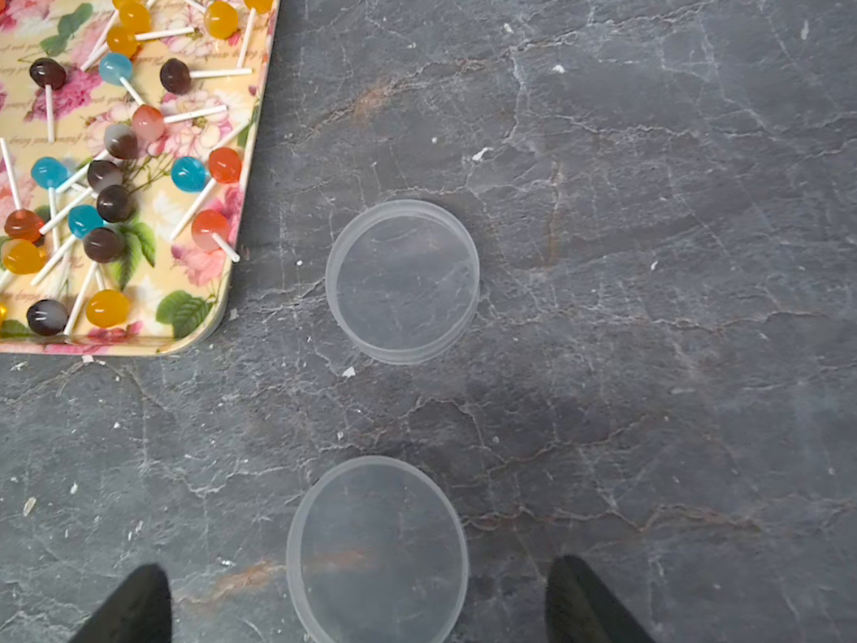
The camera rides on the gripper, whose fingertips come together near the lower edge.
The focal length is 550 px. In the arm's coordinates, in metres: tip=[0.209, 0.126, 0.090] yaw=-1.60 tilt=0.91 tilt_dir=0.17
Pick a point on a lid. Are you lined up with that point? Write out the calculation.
Lid: at (378, 546)
Going straight down, the gripper lands at: (418, 589)
Gap right in the image ≈ -0.012 m
Gap up in the image ≈ 0.012 m
Image right, in the arm's axes = (cos(yaw), sin(yaw)) = (cos(-1.60), sin(-1.60)) = (-0.029, -1.000)
Image up, in the arm's axes = (-sin(yaw), cos(yaw)) = (1.000, -0.029)
Move = gap right * image right + gap up * image up = -0.012 * (-0.029, -1.000) + 0.012 * (1.000, -0.029) = (0.012, 0.012) m
Goal = tip + move = (0.209, 0.126) + (0.012, 0.012) = (0.221, 0.138) m
Length of the move = sqrt(0.012^2 + 0.012^2) = 0.017 m
Lined up (within 0.02 m)? 0.017 < 0.02, so yes
